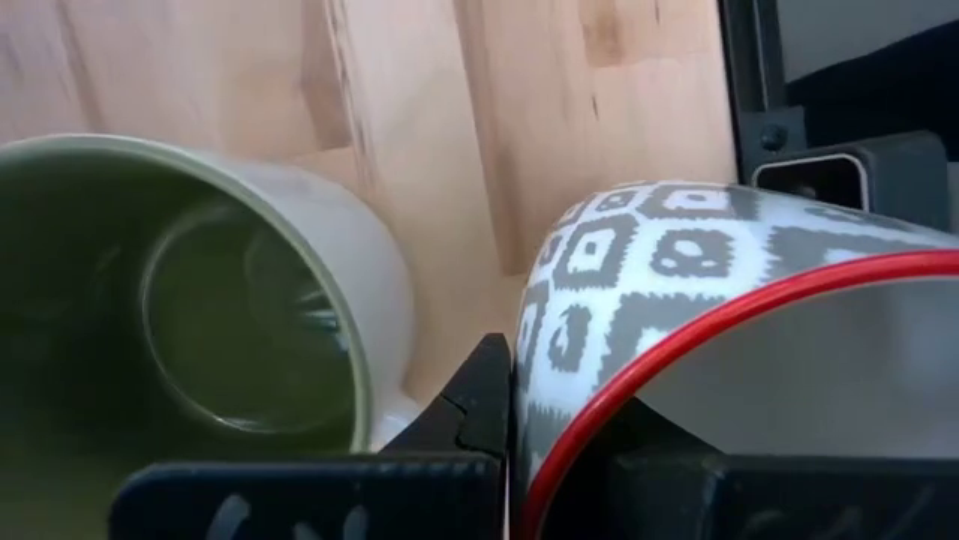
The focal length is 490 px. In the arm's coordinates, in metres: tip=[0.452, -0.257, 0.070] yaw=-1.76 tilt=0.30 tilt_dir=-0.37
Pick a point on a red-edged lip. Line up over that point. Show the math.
Red-edged lip: at (934, 263)
Going straight down, the gripper lands at: (500, 314)
Error right in the picture ≈ 0.040 m
Error up in the picture ≈ 0.023 m
Picture right, in the arm's axes = (cos(yaw), sin(yaw)) = (cos(-1.76), sin(-1.76)) = (-0.188, -0.982)
Picture up, in the arm's axes = (-sin(yaw), cos(yaw)) = (0.982, -0.188)
Move = error right * picture right + error up * picture up = 0.040 * (-0.188, -0.982) + 0.023 * (0.982, -0.188) = (0.015, -0.044) m
Goal = tip + move = (0.452, -0.257) + (0.015, -0.044) = (0.467, -0.301) m
Length of the move = sqrt(0.015^2 + (-0.044)^2) = 0.046 m
Lined up already (within 0.02 m)? 0.046 >= 0.02, so no
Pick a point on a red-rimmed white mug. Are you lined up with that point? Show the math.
Red-rimmed white mug: at (781, 290)
Going straight down, the gripper lands at: (500, 314)
Error right in the picture ≈ 0.023 m
Error up in the picture ≈ 0.020 m
Picture right, in the arm's axes = (cos(yaw), sin(yaw)) = (cos(-1.76), sin(-1.76)) = (-0.188, -0.982)
Picture up, in the arm's axes = (-sin(yaw), cos(yaw)) = (0.982, -0.188)
Move = error right * picture right + error up * picture up = 0.023 * (-0.188, -0.982) + 0.020 * (0.982, -0.188) = (0.015, -0.026) m
Goal = tip + move = (0.452, -0.257) + (0.015, -0.026) = (0.467, -0.283) m
Length of the move = sqrt(0.015^2 + (-0.026)^2) = 0.030 m
Lined up (within 0.02 m)? 0.030 >= 0.02, so no
